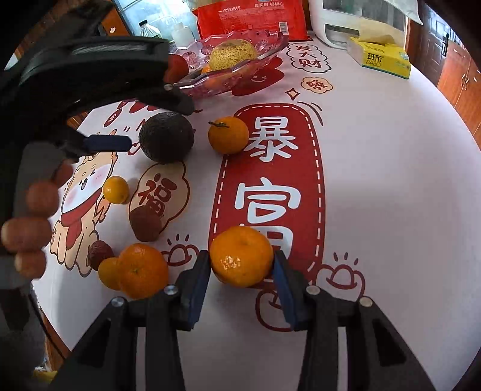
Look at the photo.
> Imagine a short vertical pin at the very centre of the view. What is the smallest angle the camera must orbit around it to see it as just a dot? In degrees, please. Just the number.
31
